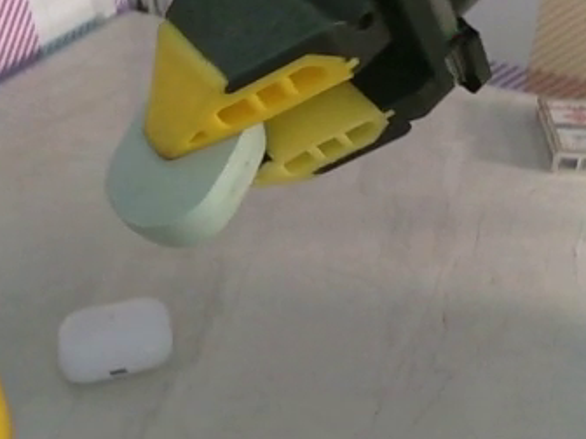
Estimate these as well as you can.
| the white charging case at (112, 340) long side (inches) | 2 |
